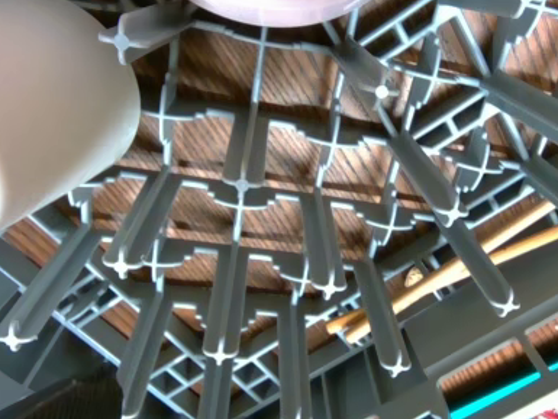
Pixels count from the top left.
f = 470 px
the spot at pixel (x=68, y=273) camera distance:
222 millimetres.
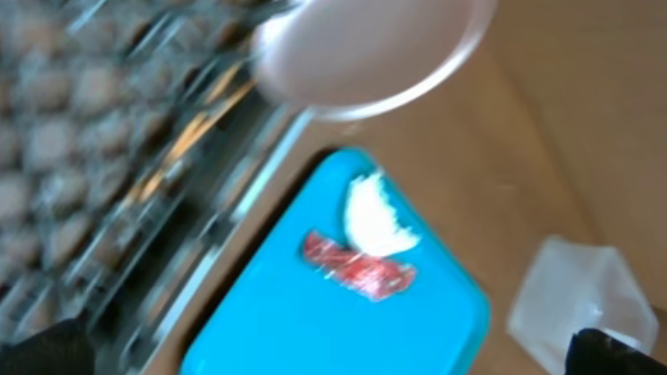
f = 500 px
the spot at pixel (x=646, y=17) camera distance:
520 millimetres.
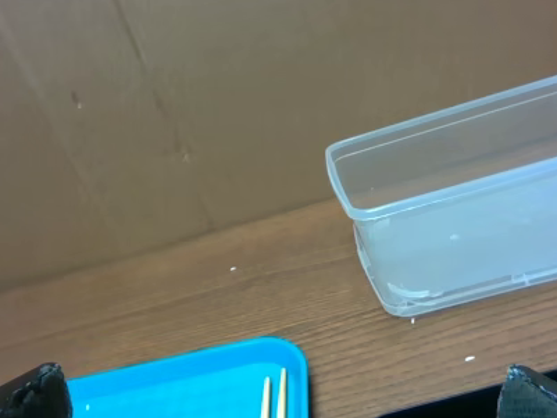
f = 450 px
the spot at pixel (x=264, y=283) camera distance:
493 millimetres.
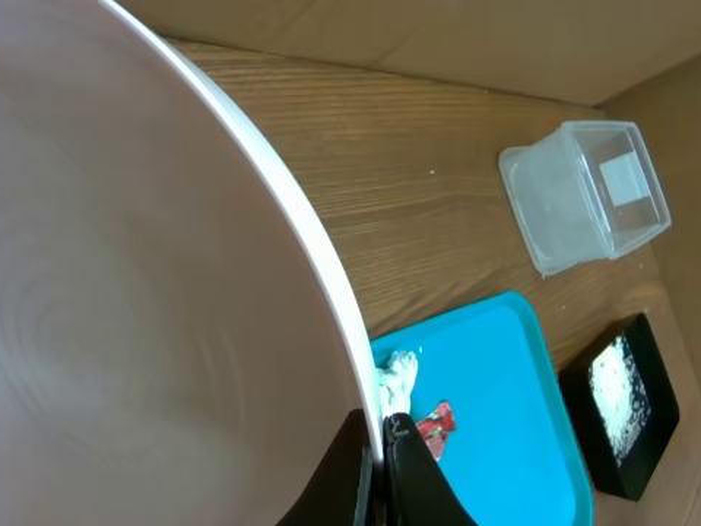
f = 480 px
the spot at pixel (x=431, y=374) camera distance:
463 millimetres.
